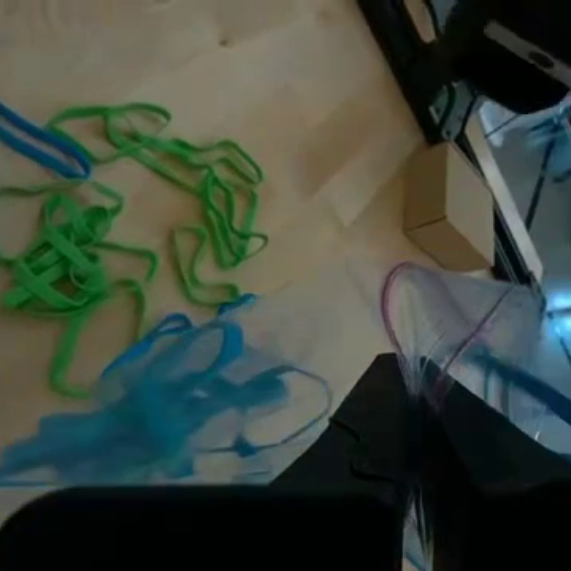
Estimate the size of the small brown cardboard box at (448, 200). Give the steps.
Actual size ≈ 13.3 cm
Edges: (448, 145), (448, 268)
Apparent size = 268 − 145 = 123 px
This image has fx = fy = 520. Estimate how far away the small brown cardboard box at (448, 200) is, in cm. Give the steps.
Distance = focal length × actual size ÷ apparent size = 520 × 13.3 ÷ 123 = 56.2 cm
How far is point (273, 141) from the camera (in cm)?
41.0
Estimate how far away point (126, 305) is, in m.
0.284
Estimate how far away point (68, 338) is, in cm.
25.6
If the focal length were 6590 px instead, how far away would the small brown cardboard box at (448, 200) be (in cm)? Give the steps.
Distance = focal length × actual size ÷ apparent size = 6590 × 13.3 ÷ 123 = 712.6 cm
